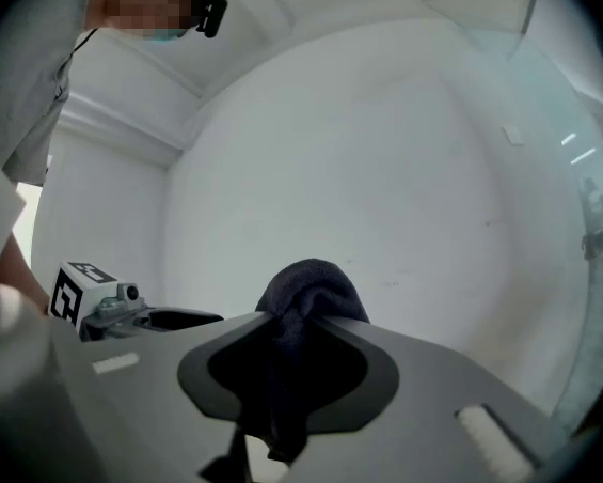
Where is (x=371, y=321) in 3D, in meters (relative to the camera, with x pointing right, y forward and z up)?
(0.232, 0.479, -0.261)

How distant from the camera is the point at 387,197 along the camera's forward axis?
19.36 inches

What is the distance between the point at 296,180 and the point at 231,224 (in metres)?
0.41

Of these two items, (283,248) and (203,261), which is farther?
(203,261)

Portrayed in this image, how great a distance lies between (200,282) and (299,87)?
4.185 ft

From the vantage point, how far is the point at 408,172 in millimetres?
466

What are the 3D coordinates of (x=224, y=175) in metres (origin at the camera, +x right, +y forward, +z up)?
(-0.449, 0.845, 0.385)

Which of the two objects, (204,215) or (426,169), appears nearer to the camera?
(426,169)

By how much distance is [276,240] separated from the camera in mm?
657

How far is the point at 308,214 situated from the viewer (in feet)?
1.99

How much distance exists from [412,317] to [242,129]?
1225 millimetres

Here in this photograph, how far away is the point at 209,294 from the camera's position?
0.81 metres

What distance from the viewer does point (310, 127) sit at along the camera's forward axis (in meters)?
0.63

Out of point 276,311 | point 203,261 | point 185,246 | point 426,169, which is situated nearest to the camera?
point 276,311

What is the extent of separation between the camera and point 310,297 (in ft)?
0.33

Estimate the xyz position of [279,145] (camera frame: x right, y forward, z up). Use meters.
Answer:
(-0.104, 0.695, 0.457)

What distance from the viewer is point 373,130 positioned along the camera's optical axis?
51.8 cm

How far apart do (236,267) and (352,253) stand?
1.759 ft

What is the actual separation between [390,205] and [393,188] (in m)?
0.06

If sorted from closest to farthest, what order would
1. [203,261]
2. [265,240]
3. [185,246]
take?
[265,240] → [203,261] → [185,246]

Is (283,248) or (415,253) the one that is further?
(283,248)

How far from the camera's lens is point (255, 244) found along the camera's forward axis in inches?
27.65

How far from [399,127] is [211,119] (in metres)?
1.37
